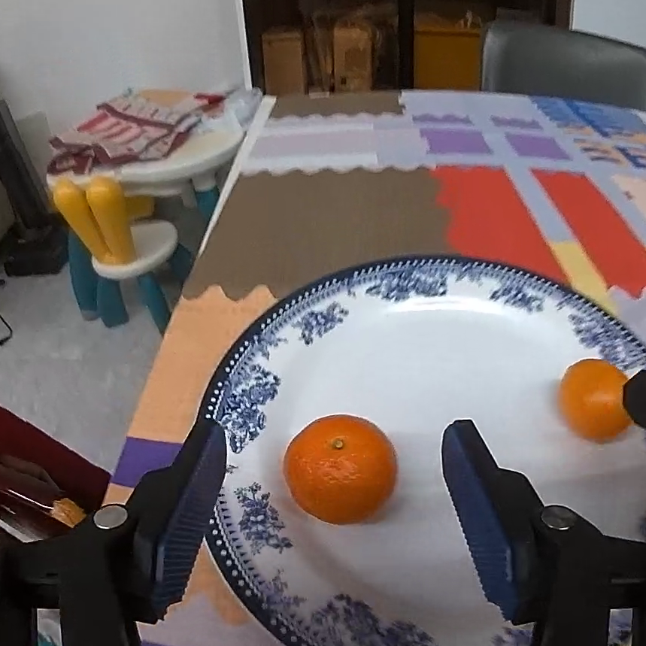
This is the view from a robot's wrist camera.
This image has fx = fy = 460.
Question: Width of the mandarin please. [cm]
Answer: 4.0 cm wide.

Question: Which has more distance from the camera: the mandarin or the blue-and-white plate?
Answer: The blue-and-white plate is farther.

